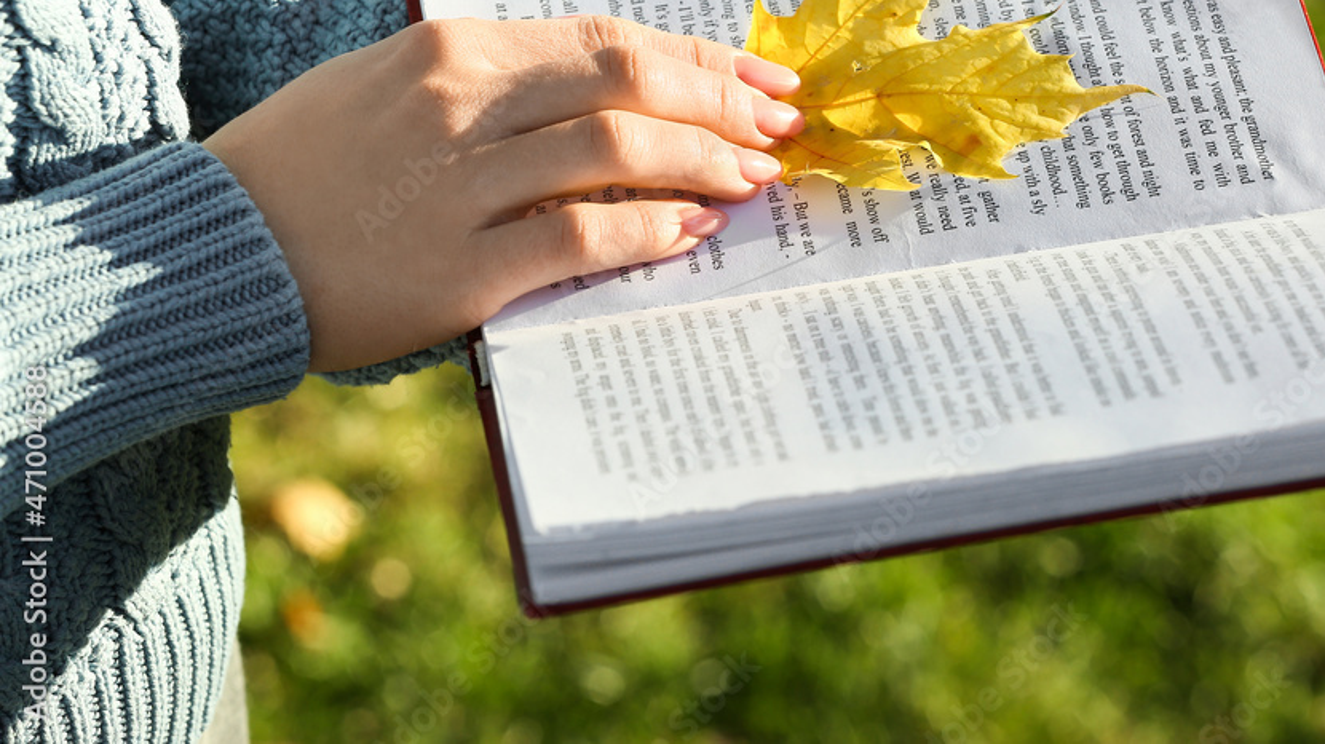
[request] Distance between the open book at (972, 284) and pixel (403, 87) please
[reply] 5.2 in.
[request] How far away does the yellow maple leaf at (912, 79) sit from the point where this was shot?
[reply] 19.5 in.
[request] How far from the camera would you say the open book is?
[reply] 18.2 in.
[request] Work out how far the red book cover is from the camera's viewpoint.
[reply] 16.7 in.
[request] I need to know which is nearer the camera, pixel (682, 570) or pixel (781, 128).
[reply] Pixel (682, 570).
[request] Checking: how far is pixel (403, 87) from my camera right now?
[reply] 17.9 in.
